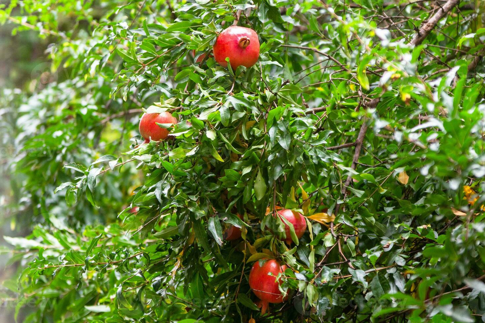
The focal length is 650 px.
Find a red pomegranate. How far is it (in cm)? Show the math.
Position in the image: (267, 282)
Edge pixels: (265, 312), (266, 259)
Size in pixels = √((266 - 265)² + (312 - 259)²) = 53 px
Actual size ≈ 10.3 cm
Distance = focal length · actual size / size in pixels = 650 · 10.3 / 53 = 126.3 cm
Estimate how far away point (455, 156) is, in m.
0.97
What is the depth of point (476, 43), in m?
1.54
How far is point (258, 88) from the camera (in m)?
1.32
